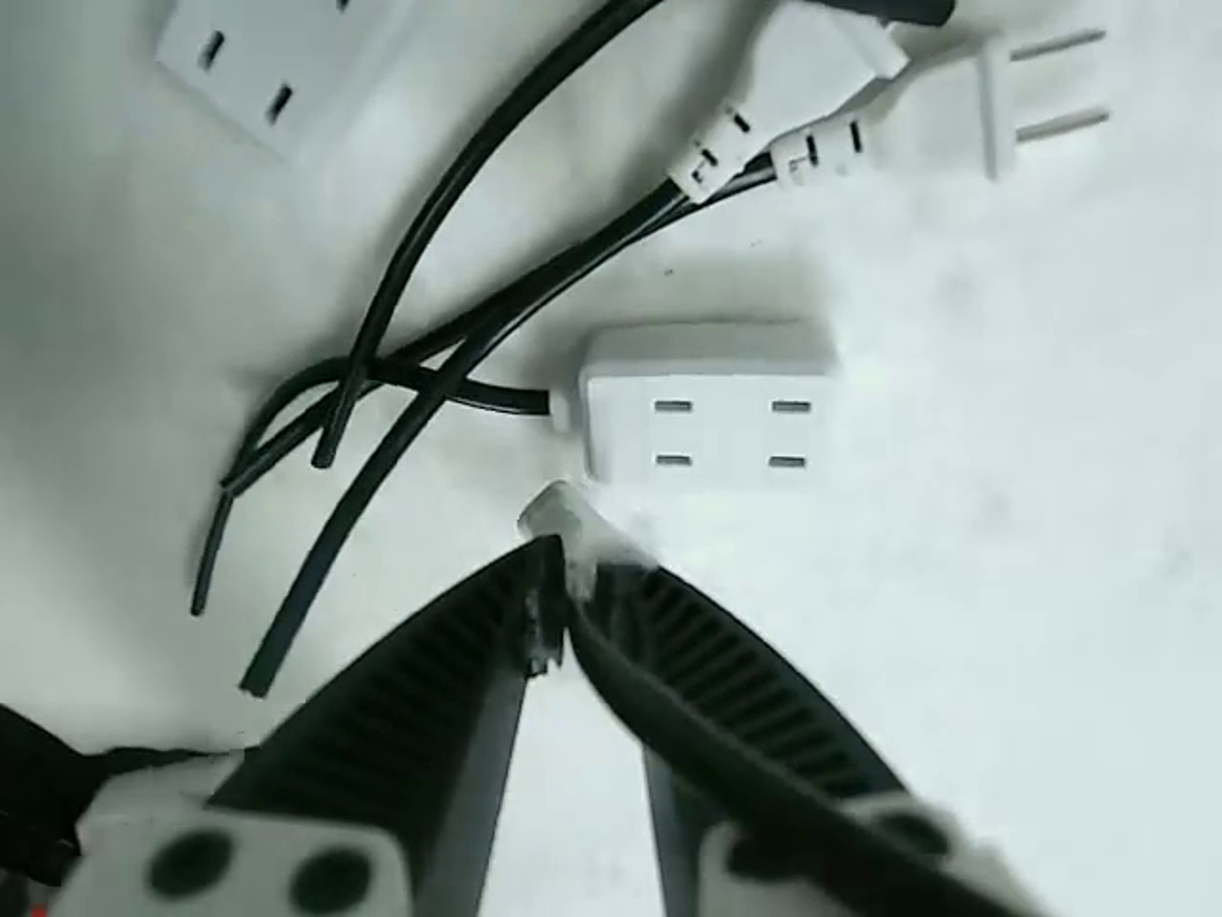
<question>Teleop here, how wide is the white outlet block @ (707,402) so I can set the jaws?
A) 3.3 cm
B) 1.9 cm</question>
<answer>A</answer>
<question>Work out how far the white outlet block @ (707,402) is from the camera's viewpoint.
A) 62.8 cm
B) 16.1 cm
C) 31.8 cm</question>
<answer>B</answer>
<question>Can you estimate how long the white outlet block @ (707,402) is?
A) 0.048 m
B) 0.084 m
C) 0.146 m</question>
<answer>A</answer>
